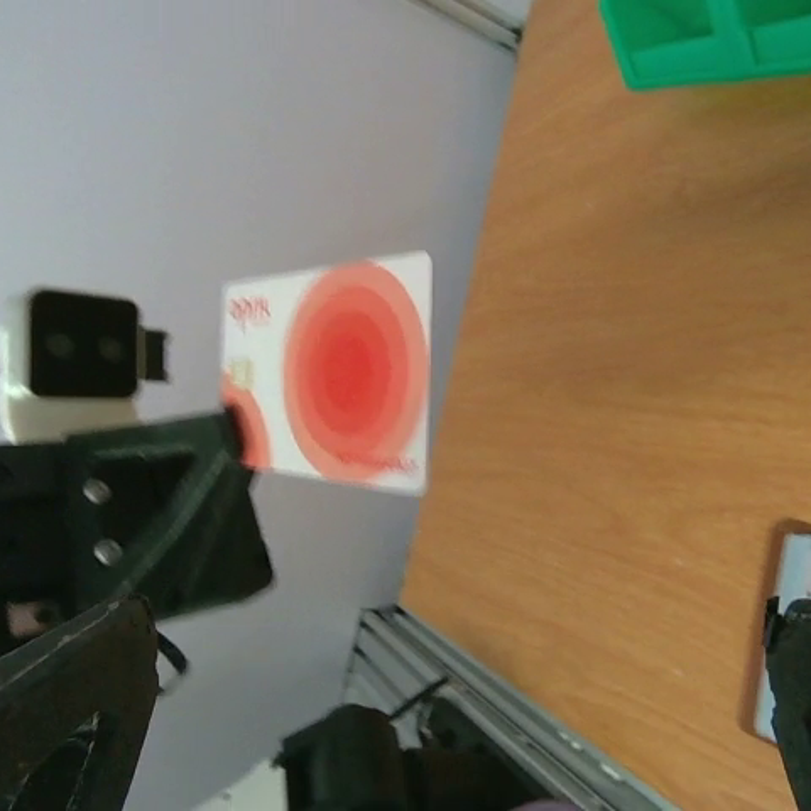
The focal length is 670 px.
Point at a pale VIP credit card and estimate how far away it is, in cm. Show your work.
Location: (326, 345)
Edge pixels: (322, 479), (328, 268)
Apparent span = √((328 - 322)² + (479 - 268)²) = 211 px
Physical span ≈ 5.3 cm
Depth = focal length × physical span / apparent span = 670 × 5.3 / 211 = 16.8 cm
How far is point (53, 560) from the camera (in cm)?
22.0
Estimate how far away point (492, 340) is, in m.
0.655
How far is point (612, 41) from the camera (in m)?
0.479
